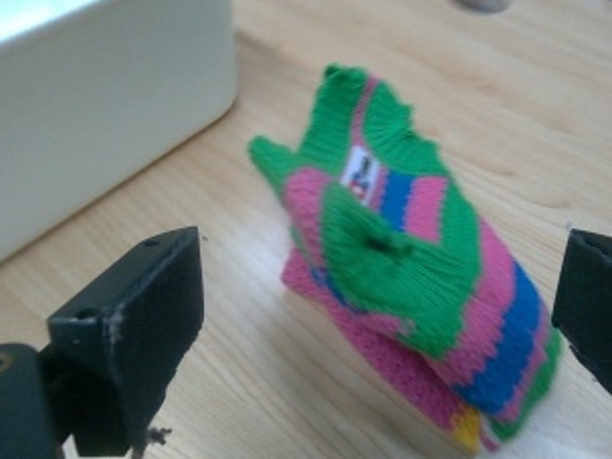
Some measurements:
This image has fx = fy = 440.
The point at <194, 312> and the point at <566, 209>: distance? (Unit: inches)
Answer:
~8.3 in
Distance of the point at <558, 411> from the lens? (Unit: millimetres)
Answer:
166 mm or so.
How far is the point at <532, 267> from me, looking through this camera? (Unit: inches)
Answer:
It's 8.0 in away.
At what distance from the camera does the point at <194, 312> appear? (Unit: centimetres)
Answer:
9.3 cm, roughly.
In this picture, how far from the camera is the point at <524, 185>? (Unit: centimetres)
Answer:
That's 23.5 cm.
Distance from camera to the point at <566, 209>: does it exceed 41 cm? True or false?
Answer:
False
